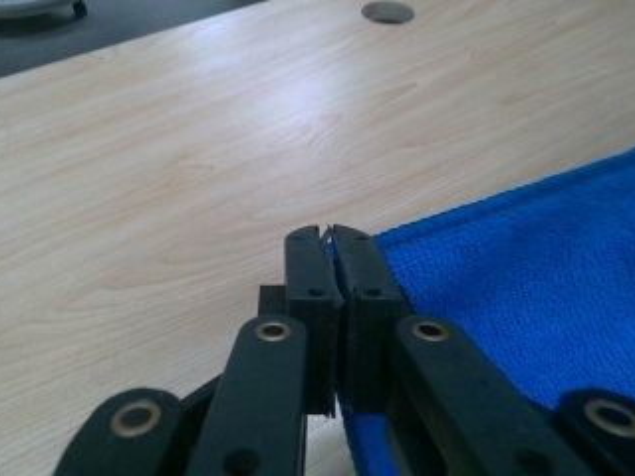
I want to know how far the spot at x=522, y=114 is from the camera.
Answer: That's 31.5 cm.
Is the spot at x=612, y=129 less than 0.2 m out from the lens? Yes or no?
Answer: No.
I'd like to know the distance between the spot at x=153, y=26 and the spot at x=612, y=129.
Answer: Approximately 162.6 cm.
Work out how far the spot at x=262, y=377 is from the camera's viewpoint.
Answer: Maybe 6.1 cm.
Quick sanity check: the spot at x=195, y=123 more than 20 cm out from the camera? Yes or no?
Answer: Yes.
